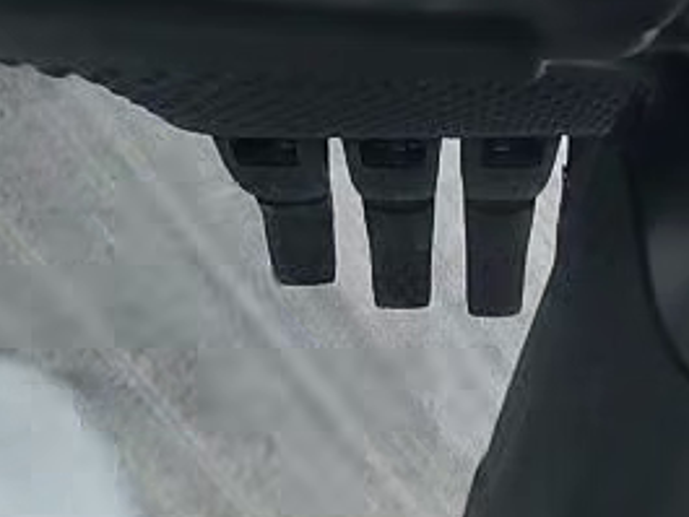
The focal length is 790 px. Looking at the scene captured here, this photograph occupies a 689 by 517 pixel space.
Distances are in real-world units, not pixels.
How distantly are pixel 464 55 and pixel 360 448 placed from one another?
27.67 inches

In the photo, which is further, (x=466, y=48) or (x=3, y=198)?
(x=3, y=198)

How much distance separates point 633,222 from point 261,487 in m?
0.671

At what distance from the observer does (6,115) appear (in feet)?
2.251

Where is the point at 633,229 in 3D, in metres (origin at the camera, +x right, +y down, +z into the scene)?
(0.024, -0.002, 0.062)

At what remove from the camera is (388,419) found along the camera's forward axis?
2.466 ft

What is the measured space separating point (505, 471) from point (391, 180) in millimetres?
62

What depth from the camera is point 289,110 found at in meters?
0.090

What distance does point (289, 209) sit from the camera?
151 mm

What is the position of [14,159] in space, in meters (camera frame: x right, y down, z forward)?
(-0.258, -0.079, 0.682)

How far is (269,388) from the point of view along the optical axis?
2.345 feet

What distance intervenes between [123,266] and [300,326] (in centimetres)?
15.8

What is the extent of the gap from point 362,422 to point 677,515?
68.8cm

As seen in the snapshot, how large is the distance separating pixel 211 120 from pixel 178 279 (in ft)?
2.049

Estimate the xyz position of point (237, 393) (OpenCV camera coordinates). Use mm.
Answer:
(-90, 117, 705)

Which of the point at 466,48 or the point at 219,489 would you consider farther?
the point at 219,489

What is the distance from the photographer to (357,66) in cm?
6.2

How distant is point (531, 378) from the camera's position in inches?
3.07

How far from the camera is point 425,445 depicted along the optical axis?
76.0 centimetres

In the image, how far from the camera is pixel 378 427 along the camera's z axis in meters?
0.745
